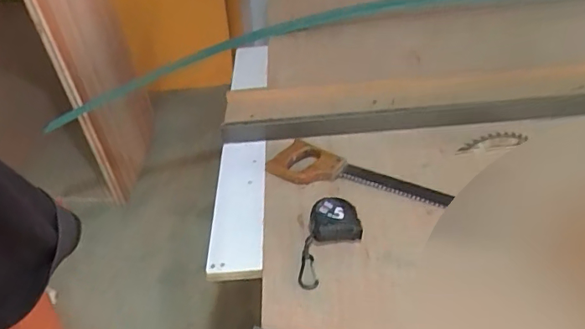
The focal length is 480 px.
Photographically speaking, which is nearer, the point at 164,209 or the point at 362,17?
the point at 362,17

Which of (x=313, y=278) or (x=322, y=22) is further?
(x=322, y=22)

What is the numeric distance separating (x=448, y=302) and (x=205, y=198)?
5.013 ft

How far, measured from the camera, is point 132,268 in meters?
1.907

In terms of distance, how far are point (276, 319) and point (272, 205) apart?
0.237 metres

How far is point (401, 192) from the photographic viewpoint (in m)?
0.780

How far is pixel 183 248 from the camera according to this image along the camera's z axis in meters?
1.941

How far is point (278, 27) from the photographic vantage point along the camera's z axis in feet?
4.224

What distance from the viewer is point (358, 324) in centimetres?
60.9

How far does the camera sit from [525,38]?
1.114m

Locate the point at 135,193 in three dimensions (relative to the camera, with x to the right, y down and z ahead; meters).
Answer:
(-0.689, 0.127, 2.098)

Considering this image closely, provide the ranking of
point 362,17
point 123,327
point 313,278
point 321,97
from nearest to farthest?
point 313,278
point 321,97
point 362,17
point 123,327

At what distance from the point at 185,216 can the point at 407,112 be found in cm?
136.1

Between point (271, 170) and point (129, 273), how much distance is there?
128.5 centimetres

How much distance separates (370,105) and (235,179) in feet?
0.997

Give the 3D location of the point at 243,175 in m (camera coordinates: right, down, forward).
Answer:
(-0.088, 0.020, 0.861)

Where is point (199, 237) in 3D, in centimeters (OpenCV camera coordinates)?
(-38.2, 30.0, 195.9)

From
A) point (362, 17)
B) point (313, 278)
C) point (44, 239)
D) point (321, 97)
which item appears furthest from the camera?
point (362, 17)

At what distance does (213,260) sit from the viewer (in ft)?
2.343

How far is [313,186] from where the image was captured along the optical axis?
32.10 inches

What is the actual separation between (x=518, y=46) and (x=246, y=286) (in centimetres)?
121.6

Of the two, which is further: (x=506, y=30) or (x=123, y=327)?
(x=123, y=327)

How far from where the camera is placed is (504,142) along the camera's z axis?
2.676 feet
